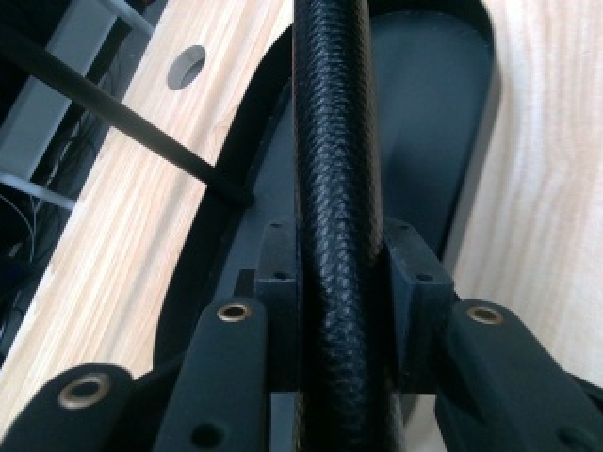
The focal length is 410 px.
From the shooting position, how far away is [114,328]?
1.015ft

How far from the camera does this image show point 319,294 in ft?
0.290

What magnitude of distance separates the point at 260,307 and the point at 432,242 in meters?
0.151

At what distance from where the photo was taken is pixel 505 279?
0.187 meters

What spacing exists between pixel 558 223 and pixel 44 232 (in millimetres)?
1848

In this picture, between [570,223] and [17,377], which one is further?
[17,377]

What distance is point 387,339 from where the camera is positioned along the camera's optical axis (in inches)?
3.42

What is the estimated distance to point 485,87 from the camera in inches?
8.78

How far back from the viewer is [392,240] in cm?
9.7

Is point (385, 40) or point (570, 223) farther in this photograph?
point (385, 40)

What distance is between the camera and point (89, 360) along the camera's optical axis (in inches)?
12.33

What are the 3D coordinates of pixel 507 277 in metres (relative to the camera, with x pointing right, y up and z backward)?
(0.094, -0.024, -0.187)

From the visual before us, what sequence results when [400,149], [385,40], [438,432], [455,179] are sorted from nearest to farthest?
[438,432] < [455,179] < [400,149] < [385,40]

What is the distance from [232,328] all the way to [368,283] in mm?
34

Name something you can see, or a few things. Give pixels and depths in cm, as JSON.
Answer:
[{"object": "thin post", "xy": [132, 132], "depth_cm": 20.3}, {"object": "long black rod", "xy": [338, 142], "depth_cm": 10.2}]

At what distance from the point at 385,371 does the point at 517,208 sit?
146 millimetres

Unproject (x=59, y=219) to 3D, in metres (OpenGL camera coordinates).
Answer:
(-0.961, 0.026, -1.601)

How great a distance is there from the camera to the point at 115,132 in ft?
1.340
